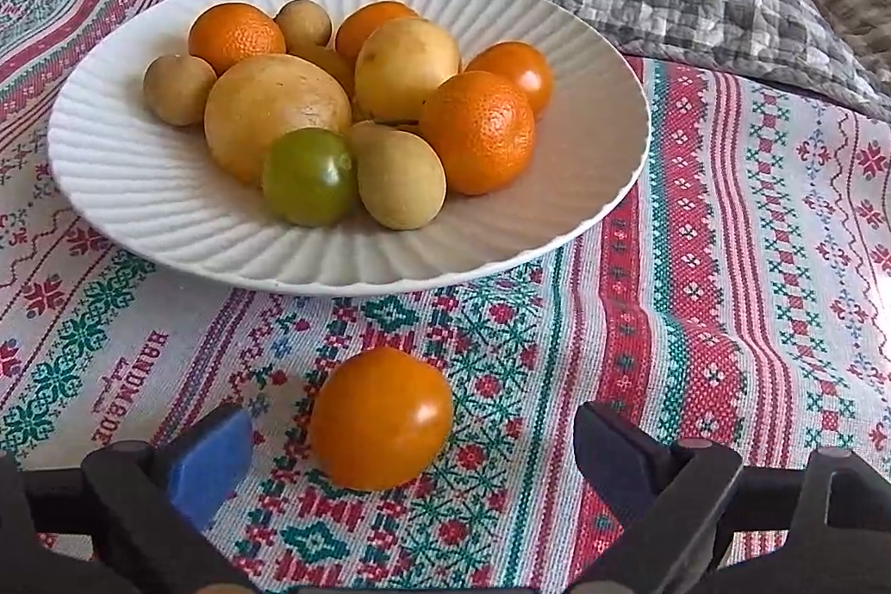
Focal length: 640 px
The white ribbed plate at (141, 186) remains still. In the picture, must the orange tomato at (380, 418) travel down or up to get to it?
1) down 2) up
2) up
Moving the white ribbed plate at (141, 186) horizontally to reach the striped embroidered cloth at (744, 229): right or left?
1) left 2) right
2) right
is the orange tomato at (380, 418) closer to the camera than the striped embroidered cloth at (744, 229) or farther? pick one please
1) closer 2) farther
1) closer
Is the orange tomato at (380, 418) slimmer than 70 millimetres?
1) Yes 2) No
1) Yes
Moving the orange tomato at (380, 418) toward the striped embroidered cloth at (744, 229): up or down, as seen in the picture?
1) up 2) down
1) up
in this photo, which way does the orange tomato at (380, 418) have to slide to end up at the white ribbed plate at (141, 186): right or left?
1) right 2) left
2) left
